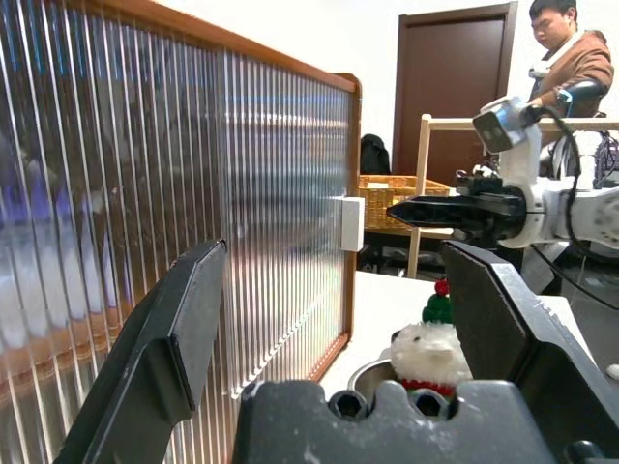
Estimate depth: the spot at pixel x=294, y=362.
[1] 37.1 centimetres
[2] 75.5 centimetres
1
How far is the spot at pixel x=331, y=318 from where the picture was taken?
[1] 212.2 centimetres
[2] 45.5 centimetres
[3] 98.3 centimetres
2
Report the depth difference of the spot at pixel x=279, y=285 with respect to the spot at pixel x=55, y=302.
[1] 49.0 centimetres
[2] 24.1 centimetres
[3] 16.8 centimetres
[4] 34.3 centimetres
3
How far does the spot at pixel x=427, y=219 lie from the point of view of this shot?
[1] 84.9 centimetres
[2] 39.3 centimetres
2
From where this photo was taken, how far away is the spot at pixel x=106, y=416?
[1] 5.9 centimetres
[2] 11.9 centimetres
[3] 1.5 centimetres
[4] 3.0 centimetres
1
